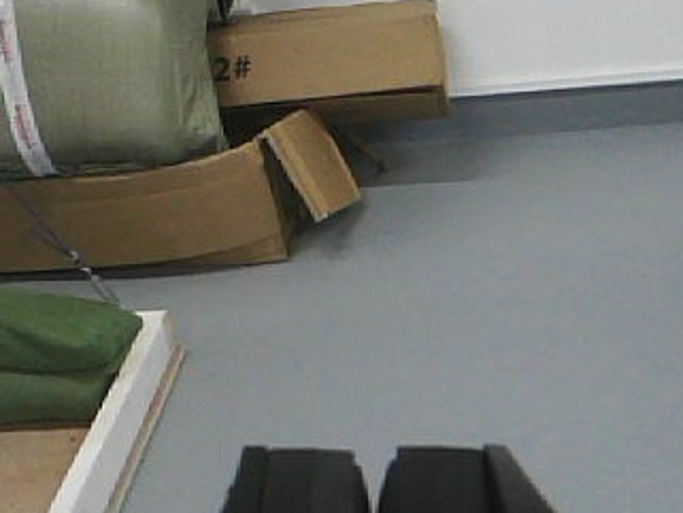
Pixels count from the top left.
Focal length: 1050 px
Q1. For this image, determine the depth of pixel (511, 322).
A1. ~1.79 m.

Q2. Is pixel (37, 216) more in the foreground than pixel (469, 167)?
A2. Yes.

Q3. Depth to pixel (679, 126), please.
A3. ~2.41 m.

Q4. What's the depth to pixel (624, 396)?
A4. ~1.57 m.

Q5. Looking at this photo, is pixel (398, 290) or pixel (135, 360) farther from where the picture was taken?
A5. Pixel (398, 290).

